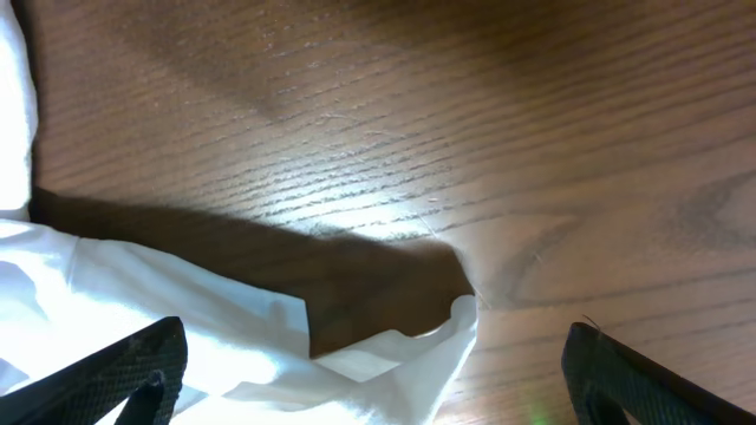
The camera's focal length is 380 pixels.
How deep is the white garment @ (88, 288) relative to the fingertips, in the gripper's pointing direction? (in metres) Format: JSON
Answer: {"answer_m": 0.043}
Compute the lateral displacement of the white garment @ (88, 288) from the center of the fingertips. (in metres) Format: JSON Positive means left.
Answer: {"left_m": 0.106}
